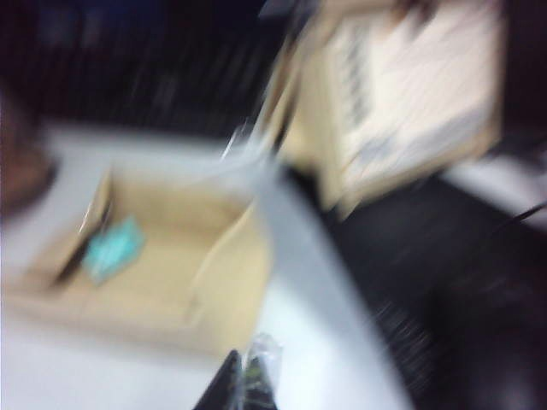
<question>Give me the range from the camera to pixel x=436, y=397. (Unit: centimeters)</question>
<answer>20.4 centimeters.</answer>
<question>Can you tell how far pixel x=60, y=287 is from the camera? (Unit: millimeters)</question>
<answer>248 millimeters.</answer>
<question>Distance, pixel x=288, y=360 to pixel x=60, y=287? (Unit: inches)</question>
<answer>5.9 inches.</answer>
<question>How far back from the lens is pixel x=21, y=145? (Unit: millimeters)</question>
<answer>347 millimeters.</answer>
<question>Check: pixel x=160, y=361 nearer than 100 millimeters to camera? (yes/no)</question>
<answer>No.</answer>
